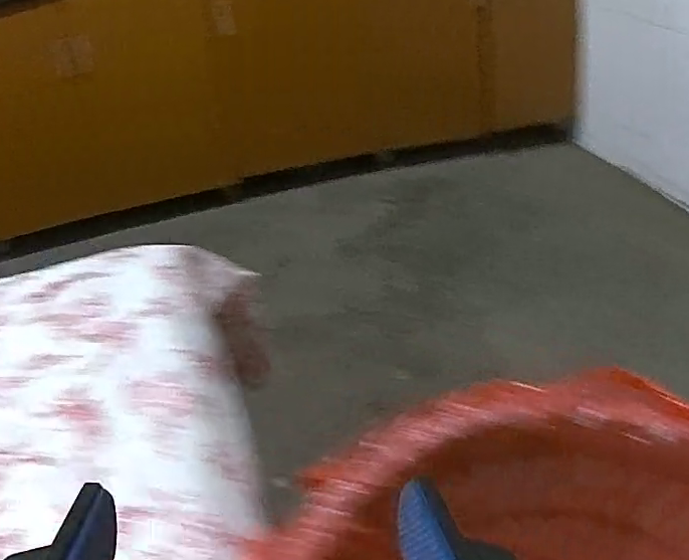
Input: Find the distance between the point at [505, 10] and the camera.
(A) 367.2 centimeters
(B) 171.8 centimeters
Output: B
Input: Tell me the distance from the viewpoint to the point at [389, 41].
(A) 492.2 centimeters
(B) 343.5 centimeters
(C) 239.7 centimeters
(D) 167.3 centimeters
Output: D
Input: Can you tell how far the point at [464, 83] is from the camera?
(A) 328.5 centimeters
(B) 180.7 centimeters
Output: B
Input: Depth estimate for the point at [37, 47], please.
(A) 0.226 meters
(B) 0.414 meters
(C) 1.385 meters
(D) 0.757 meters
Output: C
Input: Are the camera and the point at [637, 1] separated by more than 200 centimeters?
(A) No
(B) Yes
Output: A
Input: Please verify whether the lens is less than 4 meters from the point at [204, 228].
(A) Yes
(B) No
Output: A
